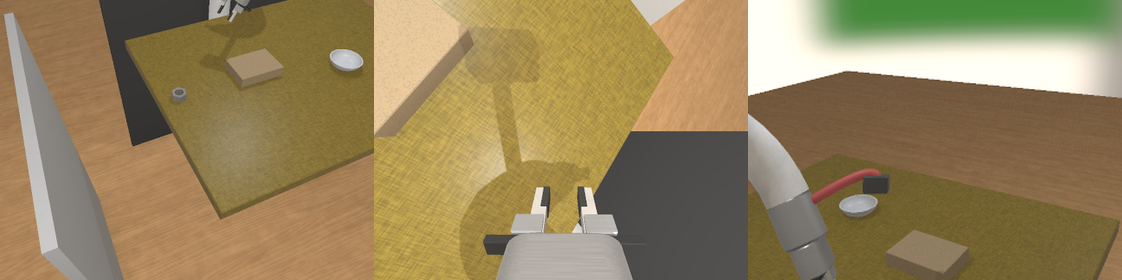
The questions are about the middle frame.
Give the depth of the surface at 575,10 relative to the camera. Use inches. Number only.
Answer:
7.8
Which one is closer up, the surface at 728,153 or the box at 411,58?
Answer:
box at 411,58
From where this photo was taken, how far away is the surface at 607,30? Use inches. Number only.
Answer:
8.5
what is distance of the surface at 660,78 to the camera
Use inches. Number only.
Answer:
10.0
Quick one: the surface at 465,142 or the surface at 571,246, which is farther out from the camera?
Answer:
surface at 465,142
